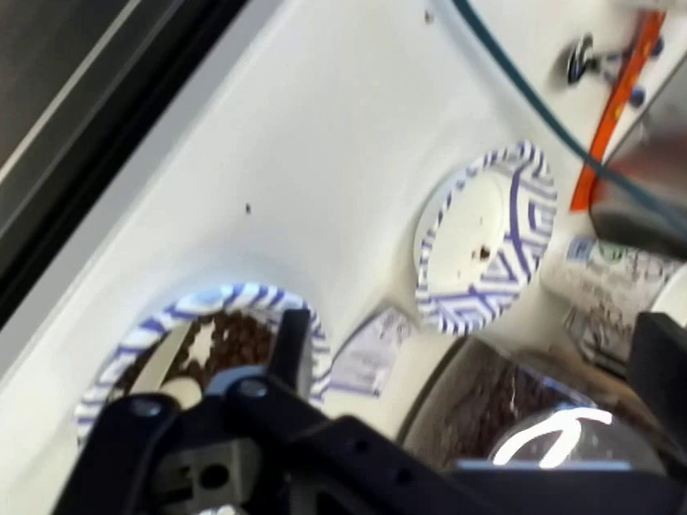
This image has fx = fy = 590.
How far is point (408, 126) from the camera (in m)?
0.375
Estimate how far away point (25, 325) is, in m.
0.285
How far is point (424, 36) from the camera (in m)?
0.355
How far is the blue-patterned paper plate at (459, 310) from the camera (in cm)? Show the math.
Real size ~ 14.8 cm
Edges: (425, 321), (542, 153)
Size in the image = sqrt((542 - 425)**2 + (321 - 153)**2) = 205 px
Depth = focal length * real size / size in the image = 590 * 14.8 / 205 = 42.6 cm
